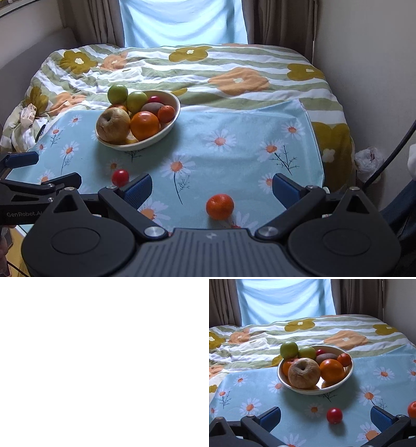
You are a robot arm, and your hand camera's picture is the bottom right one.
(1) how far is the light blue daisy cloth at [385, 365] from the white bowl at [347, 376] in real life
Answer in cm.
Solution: 16.2 cm
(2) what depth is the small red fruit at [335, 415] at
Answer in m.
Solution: 0.253 m
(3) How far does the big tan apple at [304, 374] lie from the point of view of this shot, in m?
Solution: 0.295 m
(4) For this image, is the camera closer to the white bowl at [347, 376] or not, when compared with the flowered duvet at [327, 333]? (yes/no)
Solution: Yes
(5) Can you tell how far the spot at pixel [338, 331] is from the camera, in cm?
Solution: 105.1 cm
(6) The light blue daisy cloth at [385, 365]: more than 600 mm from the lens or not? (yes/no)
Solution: No
